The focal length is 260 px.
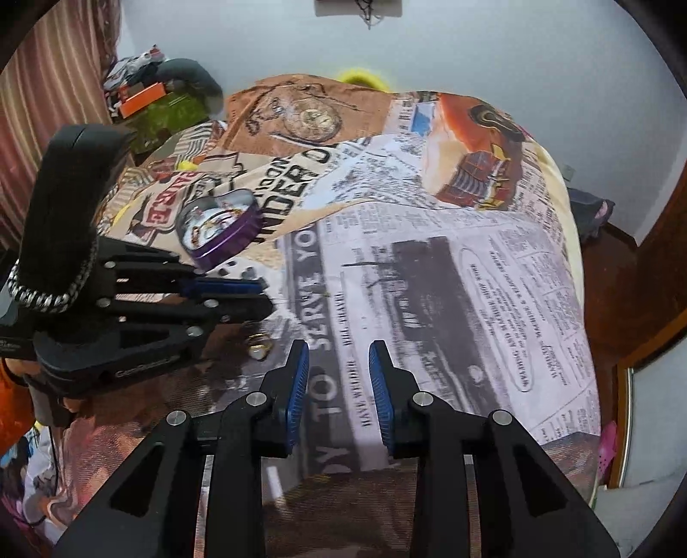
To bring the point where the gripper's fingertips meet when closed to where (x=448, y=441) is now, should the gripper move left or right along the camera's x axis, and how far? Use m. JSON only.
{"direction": "right", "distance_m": 0.030}

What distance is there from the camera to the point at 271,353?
151 mm

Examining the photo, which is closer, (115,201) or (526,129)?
(115,201)

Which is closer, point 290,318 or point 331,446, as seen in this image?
point 331,446

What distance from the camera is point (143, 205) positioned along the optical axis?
0.319 metres

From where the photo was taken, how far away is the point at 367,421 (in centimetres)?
12.3

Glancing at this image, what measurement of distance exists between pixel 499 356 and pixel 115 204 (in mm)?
1037

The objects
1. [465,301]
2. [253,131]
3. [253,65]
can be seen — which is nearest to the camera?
[465,301]

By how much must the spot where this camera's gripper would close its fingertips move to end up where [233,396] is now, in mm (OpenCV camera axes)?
(-58, 27, 3)

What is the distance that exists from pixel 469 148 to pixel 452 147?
0.061m

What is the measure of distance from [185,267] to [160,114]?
62.26 inches

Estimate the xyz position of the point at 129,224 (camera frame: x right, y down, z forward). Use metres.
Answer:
(-0.324, -0.093, 0.317)

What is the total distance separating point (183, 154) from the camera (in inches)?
32.86

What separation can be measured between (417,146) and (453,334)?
31.8 centimetres

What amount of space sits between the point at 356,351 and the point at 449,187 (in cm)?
28.4

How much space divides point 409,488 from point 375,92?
0.804 metres

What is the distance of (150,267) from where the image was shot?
0.445 feet

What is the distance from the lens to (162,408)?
0.404ft

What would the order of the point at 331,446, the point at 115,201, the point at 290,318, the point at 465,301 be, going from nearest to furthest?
the point at 331,446 < the point at 290,318 < the point at 465,301 < the point at 115,201

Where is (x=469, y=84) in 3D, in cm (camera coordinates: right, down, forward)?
(63.7, -93.8, 86.4)

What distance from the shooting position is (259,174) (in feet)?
1.080

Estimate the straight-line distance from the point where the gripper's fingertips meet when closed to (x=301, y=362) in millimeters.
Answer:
30

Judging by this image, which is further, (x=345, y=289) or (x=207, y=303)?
(x=345, y=289)

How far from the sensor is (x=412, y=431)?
0.222 ft

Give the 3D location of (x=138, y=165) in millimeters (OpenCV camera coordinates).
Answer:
(-1376, -827, 1340)

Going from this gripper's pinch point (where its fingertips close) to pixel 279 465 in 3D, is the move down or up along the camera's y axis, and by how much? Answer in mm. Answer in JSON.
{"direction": "down", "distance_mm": 48}

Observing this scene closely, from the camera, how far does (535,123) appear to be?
85.0cm
